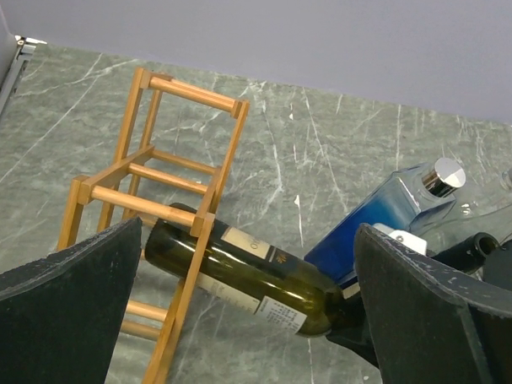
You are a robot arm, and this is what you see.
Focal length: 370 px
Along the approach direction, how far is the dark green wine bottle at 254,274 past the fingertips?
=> ~74 mm.
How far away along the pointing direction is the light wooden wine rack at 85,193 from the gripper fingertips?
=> ~105 mm.
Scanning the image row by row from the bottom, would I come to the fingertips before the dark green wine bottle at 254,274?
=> No.
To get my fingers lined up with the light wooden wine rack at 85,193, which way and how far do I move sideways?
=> 144 mm to the left.
